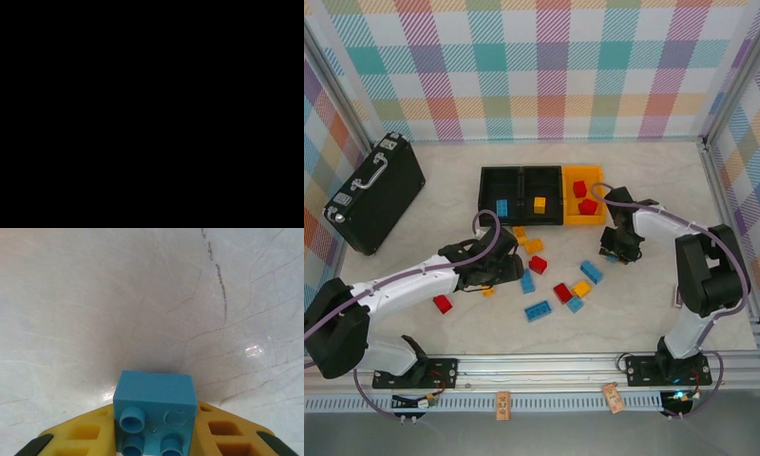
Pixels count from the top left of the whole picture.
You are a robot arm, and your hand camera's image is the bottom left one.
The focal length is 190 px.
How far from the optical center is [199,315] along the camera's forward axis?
0.080m

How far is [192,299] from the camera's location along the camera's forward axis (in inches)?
3.06

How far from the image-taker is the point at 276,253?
0.068 metres

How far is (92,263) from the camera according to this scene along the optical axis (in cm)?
7.7

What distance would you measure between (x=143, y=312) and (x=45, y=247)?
4.8 centimetres

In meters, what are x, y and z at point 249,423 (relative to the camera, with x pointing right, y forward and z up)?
(0.036, 0.067, -0.029)

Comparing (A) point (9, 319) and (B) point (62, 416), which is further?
(B) point (62, 416)

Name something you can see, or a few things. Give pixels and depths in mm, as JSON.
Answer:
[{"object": "small blue brick", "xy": [155, 394], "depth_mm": 73}]

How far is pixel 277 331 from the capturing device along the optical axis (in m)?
0.079

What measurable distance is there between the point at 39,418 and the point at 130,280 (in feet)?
0.346

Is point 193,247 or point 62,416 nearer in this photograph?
point 193,247

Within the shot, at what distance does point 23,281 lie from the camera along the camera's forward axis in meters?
0.083

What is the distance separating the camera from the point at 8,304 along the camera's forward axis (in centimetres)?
8.9

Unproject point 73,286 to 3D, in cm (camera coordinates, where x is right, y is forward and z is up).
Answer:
(-3.4, 8.1, 2.5)

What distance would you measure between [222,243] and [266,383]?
67 mm

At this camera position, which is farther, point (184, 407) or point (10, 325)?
point (10, 325)

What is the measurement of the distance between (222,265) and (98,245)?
0.050 metres

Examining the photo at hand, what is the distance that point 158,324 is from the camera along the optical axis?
0.084 m
